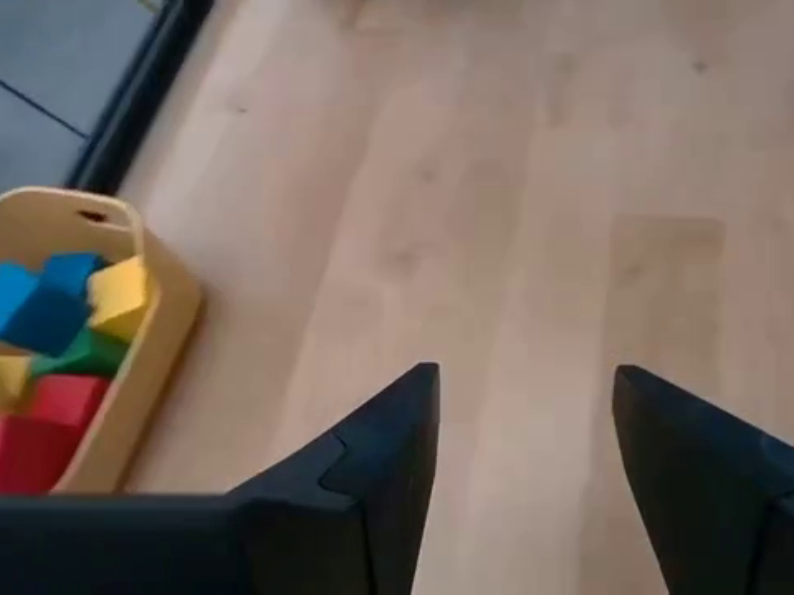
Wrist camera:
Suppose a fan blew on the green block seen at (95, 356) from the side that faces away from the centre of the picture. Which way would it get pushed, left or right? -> Right
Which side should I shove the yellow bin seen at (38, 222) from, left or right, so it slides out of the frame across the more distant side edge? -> Left
